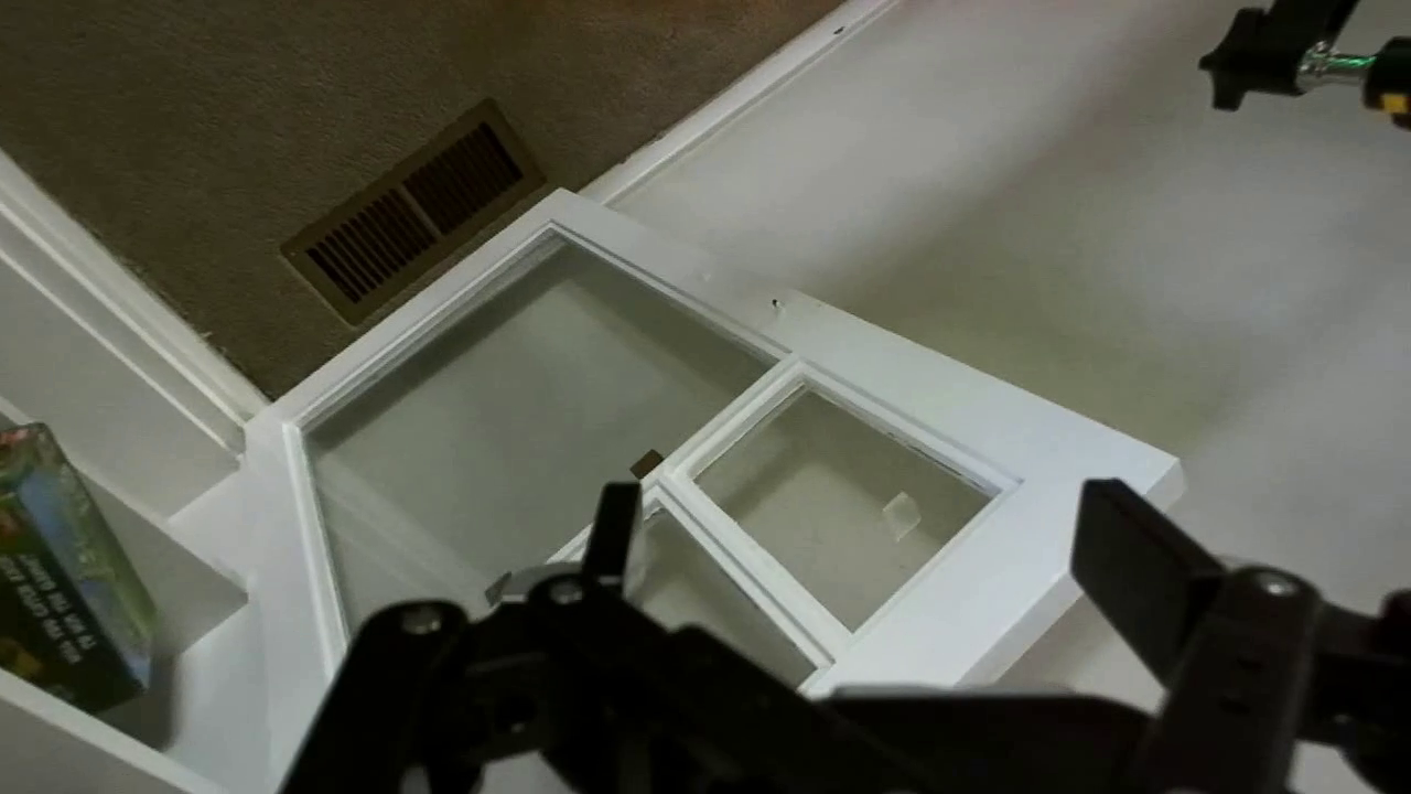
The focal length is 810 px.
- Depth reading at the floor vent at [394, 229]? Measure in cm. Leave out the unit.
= 107.5
